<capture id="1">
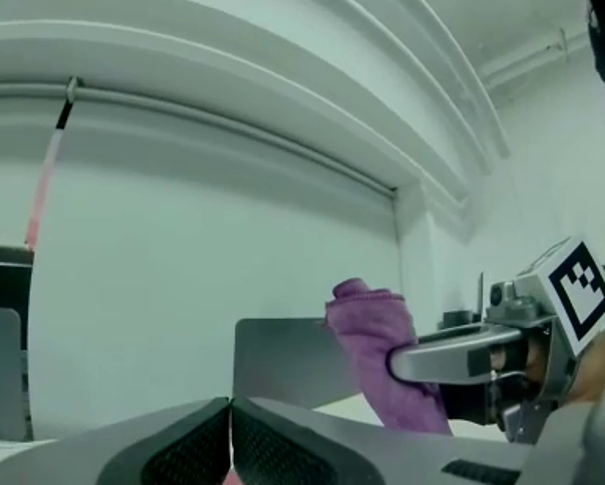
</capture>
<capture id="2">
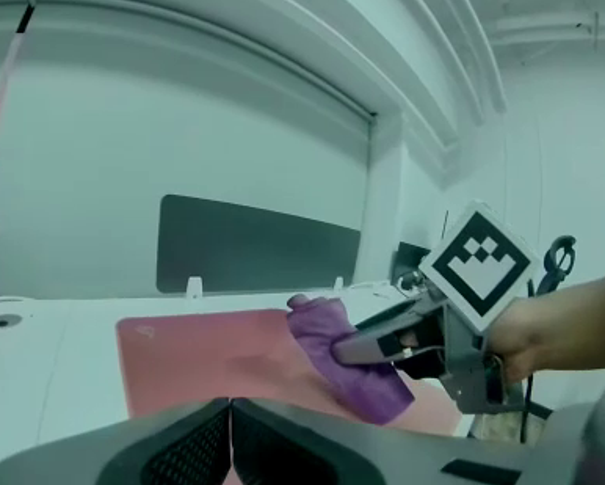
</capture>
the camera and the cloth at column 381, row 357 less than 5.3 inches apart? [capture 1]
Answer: no
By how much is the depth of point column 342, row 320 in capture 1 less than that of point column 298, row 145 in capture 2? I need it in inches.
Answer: 35.4 inches
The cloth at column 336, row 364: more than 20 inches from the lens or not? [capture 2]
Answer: no
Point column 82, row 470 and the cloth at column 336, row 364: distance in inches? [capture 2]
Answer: 9.4 inches
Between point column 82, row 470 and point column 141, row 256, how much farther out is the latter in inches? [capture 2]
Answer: 24.6 inches
